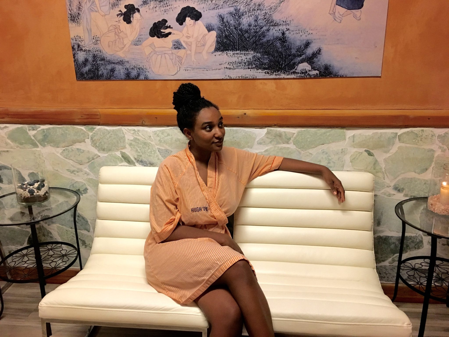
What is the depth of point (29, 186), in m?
1.915
